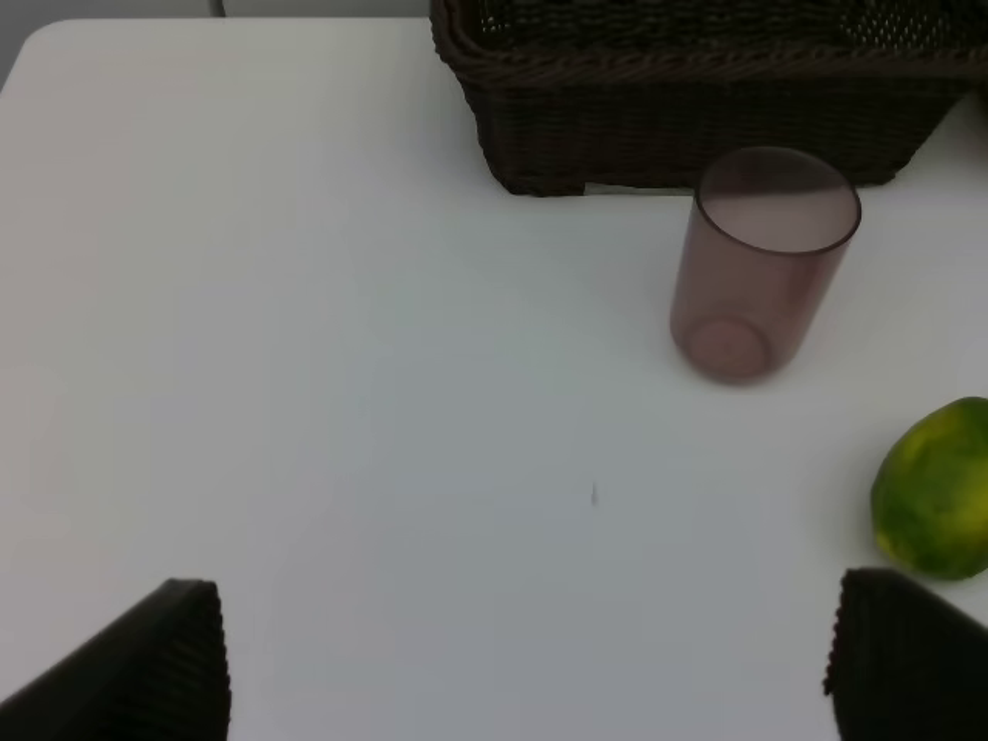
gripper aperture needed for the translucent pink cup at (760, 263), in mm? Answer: About 63 millimeters.
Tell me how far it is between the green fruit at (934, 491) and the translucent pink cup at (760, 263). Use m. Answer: About 0.107 meters.
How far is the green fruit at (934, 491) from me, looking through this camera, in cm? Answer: About 34.6 centimeters.
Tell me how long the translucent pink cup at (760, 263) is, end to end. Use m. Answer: About 0.108 meters.
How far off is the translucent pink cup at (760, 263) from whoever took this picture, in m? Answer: About 0.372 meters.
